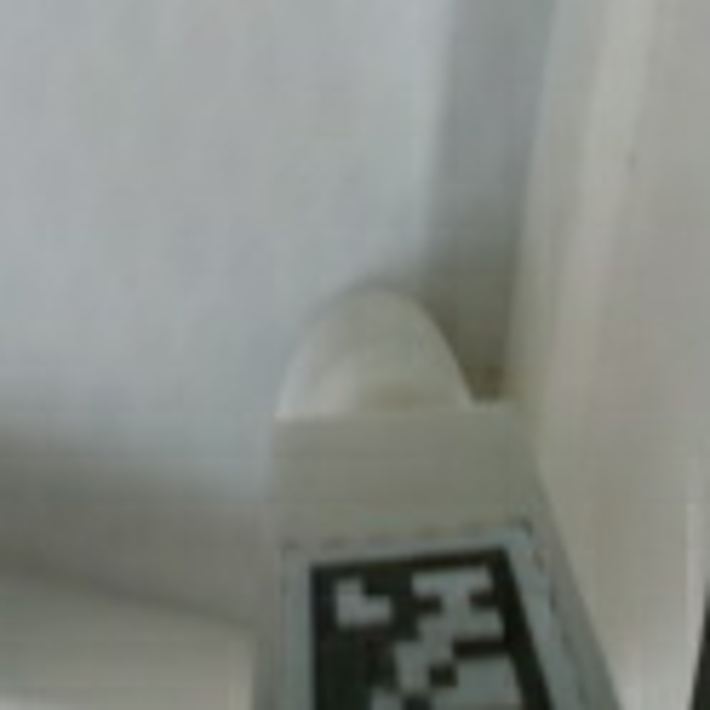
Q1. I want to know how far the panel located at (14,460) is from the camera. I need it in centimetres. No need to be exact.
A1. 14 centimetres or so.

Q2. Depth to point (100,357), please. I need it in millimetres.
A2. 142 millimetres.

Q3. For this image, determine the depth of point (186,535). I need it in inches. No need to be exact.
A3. I'd estimate 6 inches.

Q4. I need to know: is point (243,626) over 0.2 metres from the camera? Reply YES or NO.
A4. NO

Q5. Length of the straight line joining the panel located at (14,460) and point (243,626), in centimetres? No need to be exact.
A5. They're about 4 centimetres apart.

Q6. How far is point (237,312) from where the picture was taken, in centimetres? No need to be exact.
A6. I'd estimate 14 centimetres.

